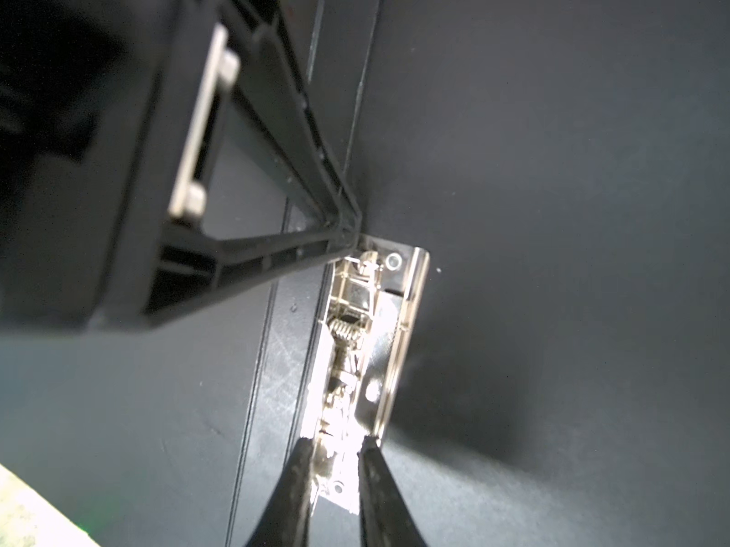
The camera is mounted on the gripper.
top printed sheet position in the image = not in frame
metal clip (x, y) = column 368, row 341
